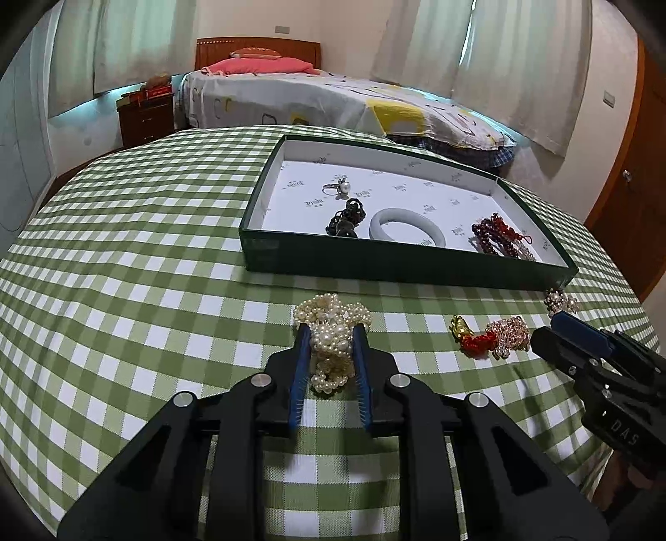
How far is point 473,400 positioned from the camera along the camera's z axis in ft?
0.205

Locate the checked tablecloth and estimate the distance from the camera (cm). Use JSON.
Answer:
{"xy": [125, 316], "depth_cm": 12.3}

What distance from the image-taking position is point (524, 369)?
0.136 metres

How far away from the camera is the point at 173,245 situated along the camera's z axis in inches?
6.88

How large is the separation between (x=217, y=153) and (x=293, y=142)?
0.388ft

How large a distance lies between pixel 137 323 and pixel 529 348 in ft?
0.908

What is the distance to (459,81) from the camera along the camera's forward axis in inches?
51.10

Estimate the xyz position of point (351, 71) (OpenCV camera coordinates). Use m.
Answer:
(0.181, -1.956, 1.989)

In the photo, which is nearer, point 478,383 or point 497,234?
point 478,383

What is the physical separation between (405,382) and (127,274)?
19.3cm

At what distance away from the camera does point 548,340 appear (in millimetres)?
110

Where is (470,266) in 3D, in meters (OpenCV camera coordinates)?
(0.101, -0.002, 0.170)

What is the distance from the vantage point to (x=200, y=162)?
11.38 inches

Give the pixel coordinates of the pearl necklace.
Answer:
(333, 329)

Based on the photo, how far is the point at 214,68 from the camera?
54.59 inches

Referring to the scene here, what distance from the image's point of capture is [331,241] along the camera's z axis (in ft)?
0.492

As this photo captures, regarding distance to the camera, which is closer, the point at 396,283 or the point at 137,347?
the point at 137,347

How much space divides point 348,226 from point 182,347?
14.4 centimetres
